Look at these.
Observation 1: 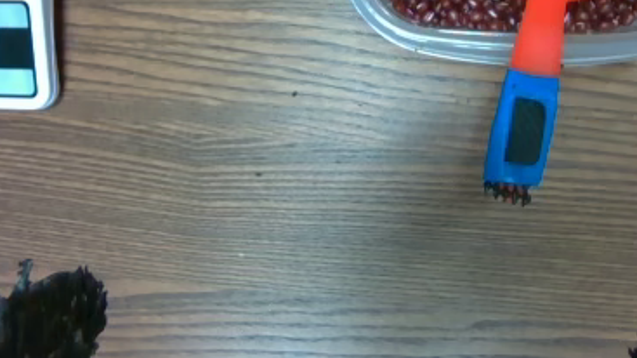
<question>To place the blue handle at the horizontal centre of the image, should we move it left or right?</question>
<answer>left</answer>
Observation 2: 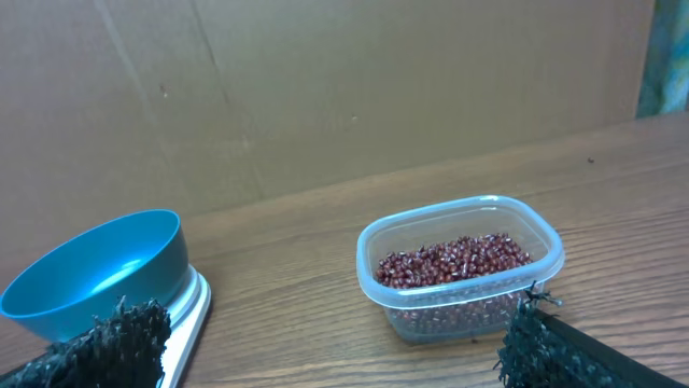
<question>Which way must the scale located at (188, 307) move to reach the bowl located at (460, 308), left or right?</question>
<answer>right</answer>
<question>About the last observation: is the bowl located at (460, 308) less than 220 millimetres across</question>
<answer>yes</answer>
